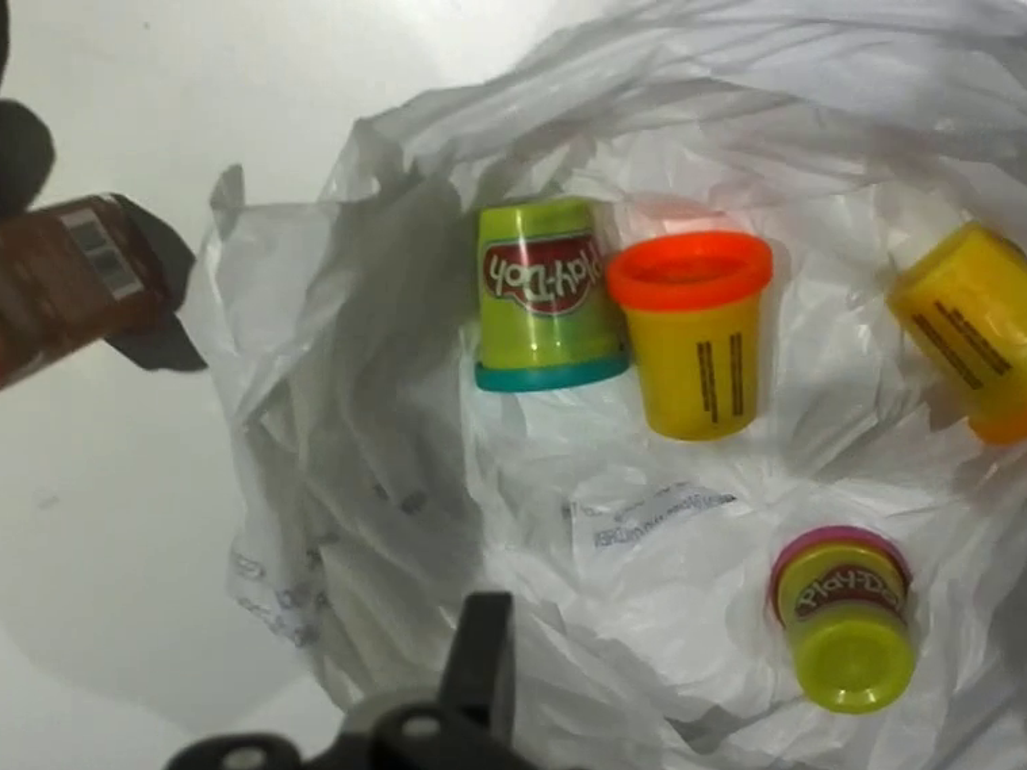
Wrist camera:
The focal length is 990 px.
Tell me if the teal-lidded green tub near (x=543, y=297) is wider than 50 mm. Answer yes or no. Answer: No.
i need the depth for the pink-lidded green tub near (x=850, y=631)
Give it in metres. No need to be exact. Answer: The camera is 0.32 m from the pink-lidded green tub near (x=850, y=631).
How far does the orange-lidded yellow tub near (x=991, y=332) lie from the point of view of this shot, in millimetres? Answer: The camera is 291 mm from the orange-lidded yellow tub near (x=991, y=332).
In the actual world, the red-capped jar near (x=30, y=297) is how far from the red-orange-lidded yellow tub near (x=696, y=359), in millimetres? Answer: The distance is about 195 mm.
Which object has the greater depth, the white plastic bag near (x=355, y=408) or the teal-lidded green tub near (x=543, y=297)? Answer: The white plastic bag.
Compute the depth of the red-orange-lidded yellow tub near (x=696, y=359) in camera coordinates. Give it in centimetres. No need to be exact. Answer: 30 cm.
